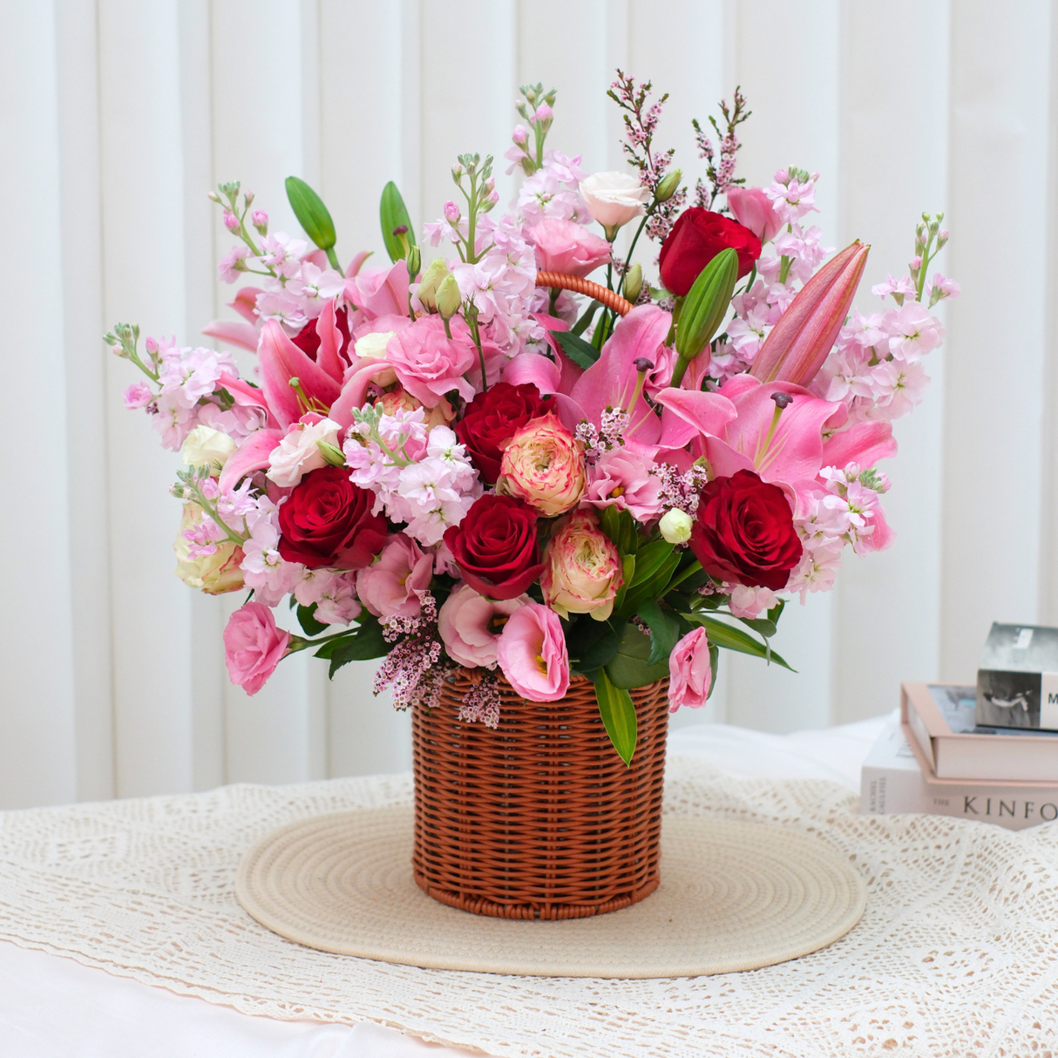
[INFO] the wicker basket @ x=537, y=804 depth value: 112 cm.
[INFO] the flower arrangement @ x=538, y=426 depth (from camera): 100 cm.
[INFO] measured depth of the round woven placemat @ x=642, y=939: 112 cm.
[INFO] the peach ranunculus @ x=581, y=569 camera depth: 100 cm.
[INFO] depth reading for the lily bud @ x=811, y=321: 106 cm.
[INFO] camera depth of the spot at x=627, y=474: 102 cm.
[INFO] the spot at x=455, y=755 distance from lens: 114 cm.
